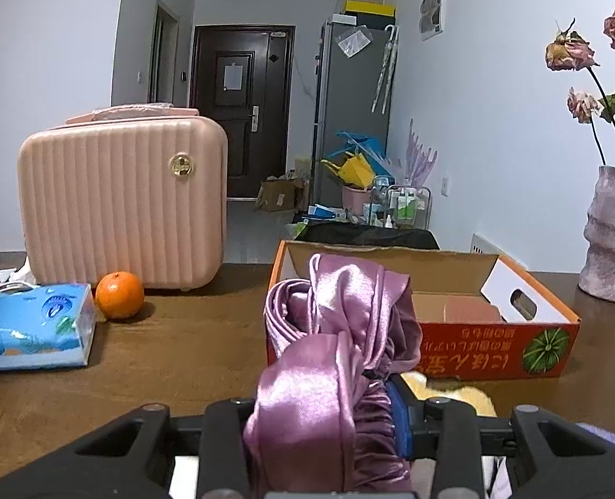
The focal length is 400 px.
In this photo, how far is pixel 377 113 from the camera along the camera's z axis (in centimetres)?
301.2

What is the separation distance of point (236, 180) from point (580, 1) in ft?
14.367

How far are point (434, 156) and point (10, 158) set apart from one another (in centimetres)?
296.6

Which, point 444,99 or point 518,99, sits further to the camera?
point 444,99

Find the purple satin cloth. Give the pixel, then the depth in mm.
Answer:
(328, 349), 100 mm

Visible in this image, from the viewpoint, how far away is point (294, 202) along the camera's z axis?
438.7 centimetres

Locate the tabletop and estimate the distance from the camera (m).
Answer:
(172, 354), 0.408 m

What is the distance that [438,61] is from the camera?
79.19 inches

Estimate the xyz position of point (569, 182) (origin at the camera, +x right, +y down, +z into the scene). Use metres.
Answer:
(0.773, -0.218, 1.012)

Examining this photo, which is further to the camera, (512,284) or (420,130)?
(420,130)

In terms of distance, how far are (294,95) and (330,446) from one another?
4914 mm

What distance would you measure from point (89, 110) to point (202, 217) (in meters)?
2.501

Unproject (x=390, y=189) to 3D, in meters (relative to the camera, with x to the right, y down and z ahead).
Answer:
(0.436, -0.324, 2.106)

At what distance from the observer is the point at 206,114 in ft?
15.064

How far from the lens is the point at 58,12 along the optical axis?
2.103 meters

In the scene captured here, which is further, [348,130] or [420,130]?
[348,130]

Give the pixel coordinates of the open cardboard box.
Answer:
(452, 322)

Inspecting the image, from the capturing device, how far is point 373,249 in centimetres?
56.9

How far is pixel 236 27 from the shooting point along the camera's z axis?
168.17 inches

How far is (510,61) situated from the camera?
51.00 inches
